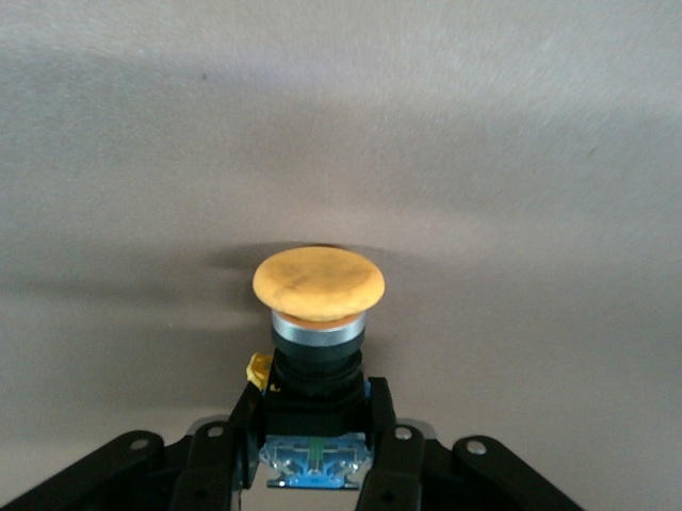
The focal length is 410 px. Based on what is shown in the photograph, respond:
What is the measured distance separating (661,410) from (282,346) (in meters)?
0.17

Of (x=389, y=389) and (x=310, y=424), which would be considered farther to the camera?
(x=389, y=389)

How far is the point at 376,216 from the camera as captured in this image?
0.14 m

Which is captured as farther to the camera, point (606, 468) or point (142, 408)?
point (606, 468)

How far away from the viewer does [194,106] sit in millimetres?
119

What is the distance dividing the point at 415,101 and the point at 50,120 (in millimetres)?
106

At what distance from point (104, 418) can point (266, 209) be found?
10.7 cm

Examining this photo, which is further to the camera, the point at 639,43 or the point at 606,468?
the point at 606,468

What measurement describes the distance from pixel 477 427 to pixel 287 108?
0.478ft

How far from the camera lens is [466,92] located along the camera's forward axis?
12.3cm

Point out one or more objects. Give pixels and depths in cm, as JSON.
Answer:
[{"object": "button", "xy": [319, 315], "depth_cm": 10.7}]

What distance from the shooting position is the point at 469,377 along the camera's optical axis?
163 millimetres

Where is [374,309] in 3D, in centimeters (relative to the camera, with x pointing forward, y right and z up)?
(14.8, 1.1, -1.8)

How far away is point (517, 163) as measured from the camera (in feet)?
0.43

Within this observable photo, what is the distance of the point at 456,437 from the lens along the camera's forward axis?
17.4cm

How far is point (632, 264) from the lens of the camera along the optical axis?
14.9 cm

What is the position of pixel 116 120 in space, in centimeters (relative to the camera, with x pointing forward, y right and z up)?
(11.9, -6.6, 4.1)

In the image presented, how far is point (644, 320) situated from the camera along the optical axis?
159 millimetres
